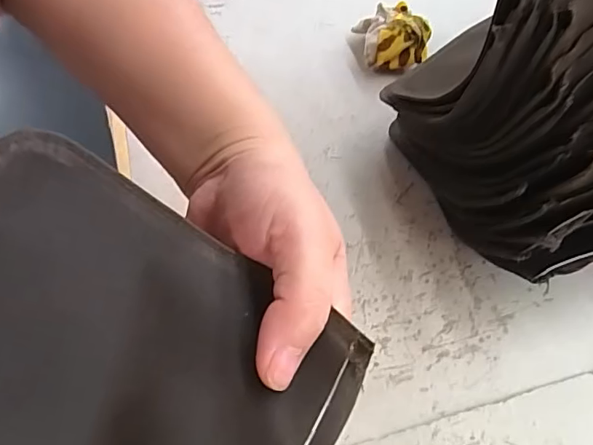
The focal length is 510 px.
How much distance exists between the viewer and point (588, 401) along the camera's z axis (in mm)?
279

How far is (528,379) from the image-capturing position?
28.6 centimetres

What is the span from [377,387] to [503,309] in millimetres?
95

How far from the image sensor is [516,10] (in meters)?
0.24

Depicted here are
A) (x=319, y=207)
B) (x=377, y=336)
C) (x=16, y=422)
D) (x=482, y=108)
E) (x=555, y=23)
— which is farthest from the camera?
(x=377, y=336)

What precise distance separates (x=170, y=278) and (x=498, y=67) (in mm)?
186

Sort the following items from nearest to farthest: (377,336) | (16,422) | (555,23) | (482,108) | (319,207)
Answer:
1. (16,422)
2. (319,207)
3. (555,23)
4. (482,108)
5. (377,336)

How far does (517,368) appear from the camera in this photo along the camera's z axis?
0.29m

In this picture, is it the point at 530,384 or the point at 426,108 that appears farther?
the point at 426,108

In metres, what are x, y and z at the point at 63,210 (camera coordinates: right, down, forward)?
(-0.077, -0.004, 0.171)

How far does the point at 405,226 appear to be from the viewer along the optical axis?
13.66 inches

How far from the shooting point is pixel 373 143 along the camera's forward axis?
1.283ft

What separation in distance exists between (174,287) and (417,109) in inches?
8.02

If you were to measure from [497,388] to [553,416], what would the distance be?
32mm

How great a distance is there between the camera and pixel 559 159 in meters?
0.27

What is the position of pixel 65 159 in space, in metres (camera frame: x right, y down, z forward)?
(-0.077, -0.021, 0.174)

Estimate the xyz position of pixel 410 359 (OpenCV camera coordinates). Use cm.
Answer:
(6.7, 8.1, 29.5)

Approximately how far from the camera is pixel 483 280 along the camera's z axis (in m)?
0.32

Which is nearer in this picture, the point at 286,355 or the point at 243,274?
the point at 286,355

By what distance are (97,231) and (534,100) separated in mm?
211

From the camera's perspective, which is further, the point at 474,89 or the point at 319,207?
the point at 474,89

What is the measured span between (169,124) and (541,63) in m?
0.18

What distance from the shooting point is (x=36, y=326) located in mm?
164
